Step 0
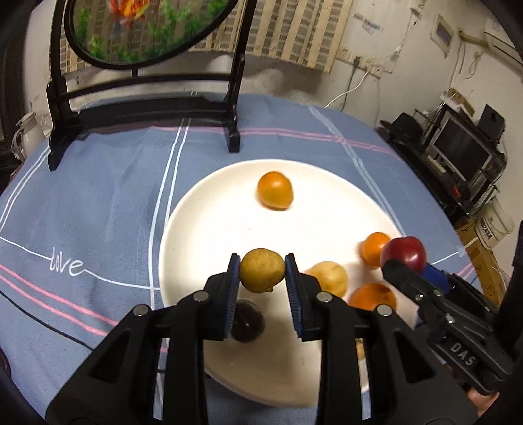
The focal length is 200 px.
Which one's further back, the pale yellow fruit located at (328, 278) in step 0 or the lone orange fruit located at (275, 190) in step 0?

The lone orange fruit.

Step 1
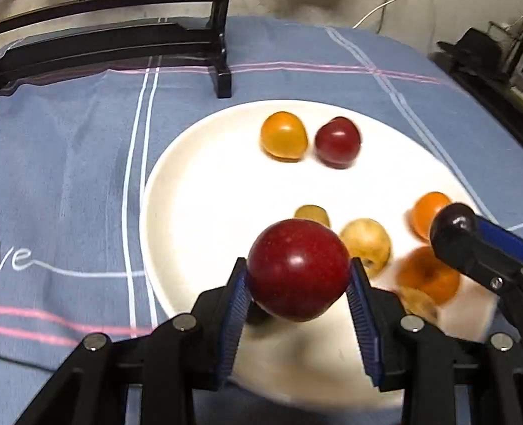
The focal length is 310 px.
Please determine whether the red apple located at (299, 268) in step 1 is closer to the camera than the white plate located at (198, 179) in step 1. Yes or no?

Yes.

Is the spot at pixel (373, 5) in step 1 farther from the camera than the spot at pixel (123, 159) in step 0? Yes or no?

Yes.

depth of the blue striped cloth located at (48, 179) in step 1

About 21.1 centimeters.

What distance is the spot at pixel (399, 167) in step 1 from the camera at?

About 26.1 centimeters.

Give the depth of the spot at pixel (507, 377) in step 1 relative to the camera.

About 4.7 centimeters.

